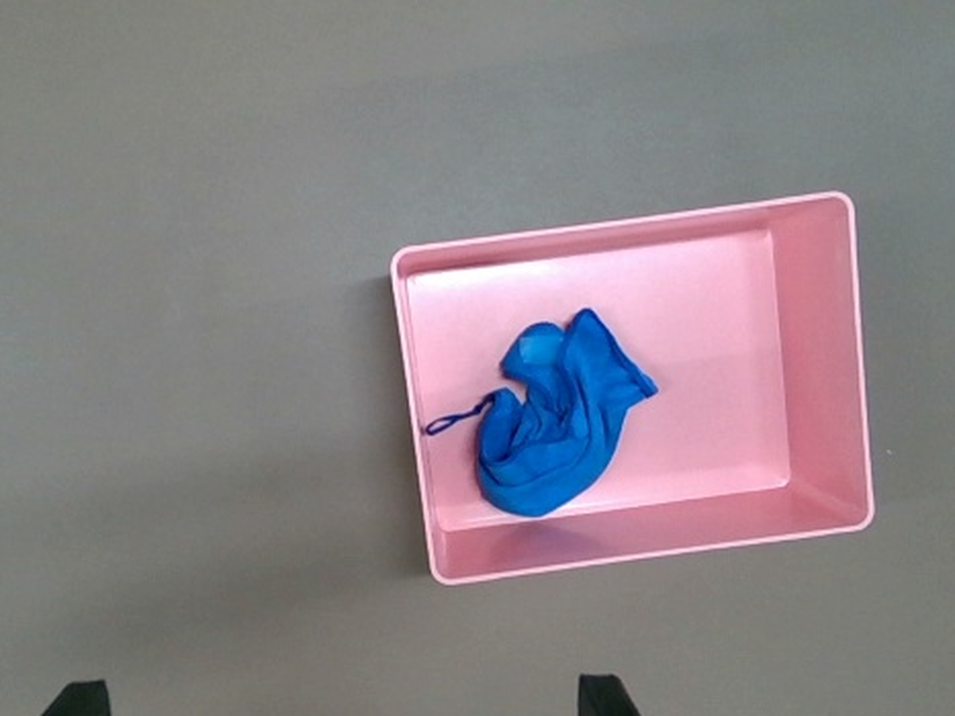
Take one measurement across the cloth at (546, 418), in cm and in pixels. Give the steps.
Real span ≈ 15.9 cm
Opposite edges: (479, 485), (620, 346)
Span in pixels = √((620 - 479)² + (485 - 346)²) = 198 px
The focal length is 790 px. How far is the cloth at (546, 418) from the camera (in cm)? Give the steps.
Distance from the camera = focal length × real span / span in pixels = 790 × 15.9 / 198 = 63.4 cm
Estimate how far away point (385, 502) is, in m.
0.66
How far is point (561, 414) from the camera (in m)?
0.63
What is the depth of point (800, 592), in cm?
67.2
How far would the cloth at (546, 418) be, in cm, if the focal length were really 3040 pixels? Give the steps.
Distance from the camera = focal length × real span / span in pixels = 3040 × 15.9 / 198 = 244.1 cm
